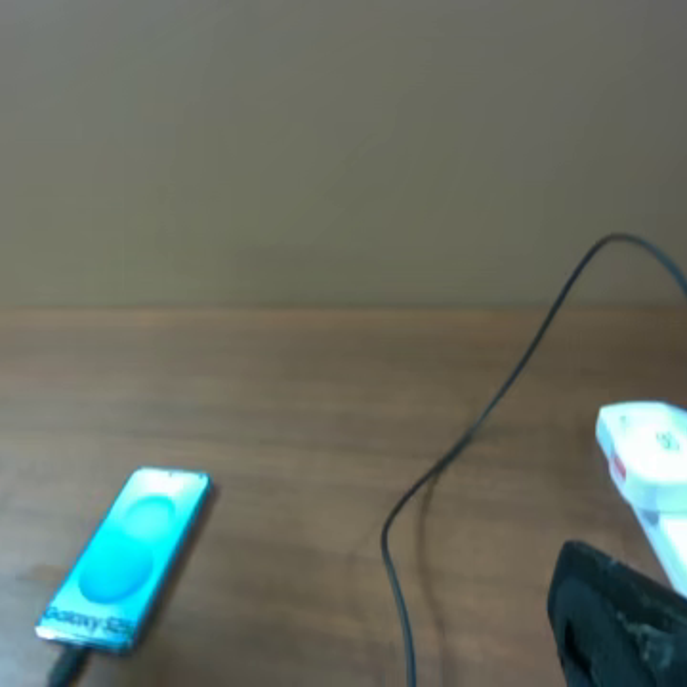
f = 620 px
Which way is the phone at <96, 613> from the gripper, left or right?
left
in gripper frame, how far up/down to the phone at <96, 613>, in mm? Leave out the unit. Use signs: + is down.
239
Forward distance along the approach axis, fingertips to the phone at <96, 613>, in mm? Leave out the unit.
204
